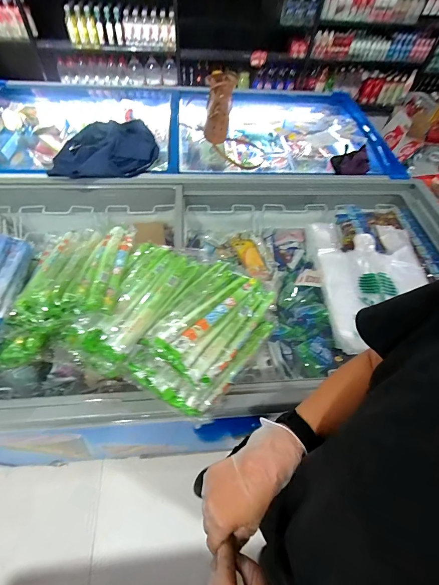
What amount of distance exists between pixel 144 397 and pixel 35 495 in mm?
993

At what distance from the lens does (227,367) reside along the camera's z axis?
60.6 cm

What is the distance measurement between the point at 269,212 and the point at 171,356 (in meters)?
0.76

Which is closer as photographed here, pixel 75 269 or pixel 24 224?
pixel 75 269

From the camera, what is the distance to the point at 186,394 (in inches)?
21.29

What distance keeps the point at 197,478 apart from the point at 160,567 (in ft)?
0.98

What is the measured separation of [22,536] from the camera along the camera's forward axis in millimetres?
1079

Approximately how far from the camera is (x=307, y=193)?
1.09 metres

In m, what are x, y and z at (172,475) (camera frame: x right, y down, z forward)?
(-0.195, 0.760, 1.210)

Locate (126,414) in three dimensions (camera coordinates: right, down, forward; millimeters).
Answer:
(-194, 255, 605)

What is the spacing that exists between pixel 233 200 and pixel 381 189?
58.0 centimetres

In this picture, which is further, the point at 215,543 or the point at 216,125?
the point at 216,125

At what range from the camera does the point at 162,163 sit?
1223 mm

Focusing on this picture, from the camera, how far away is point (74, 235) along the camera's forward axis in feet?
2.49

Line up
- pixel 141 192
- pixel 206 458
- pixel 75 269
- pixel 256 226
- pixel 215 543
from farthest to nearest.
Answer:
pixel 206 458
pixel 256 226
pixel 141 192
pixel 75 269
pixel 215 543

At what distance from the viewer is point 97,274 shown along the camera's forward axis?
597 mm

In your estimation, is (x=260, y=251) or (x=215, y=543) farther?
(x=260, y=251)

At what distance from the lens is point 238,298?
26.16 inches

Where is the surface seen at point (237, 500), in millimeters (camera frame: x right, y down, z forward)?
(21, 247, 347)

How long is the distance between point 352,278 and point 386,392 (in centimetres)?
59.3

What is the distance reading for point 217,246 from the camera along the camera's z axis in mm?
1084

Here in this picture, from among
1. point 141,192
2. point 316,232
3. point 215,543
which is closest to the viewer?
point 215,543

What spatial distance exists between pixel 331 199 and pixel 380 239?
251mm
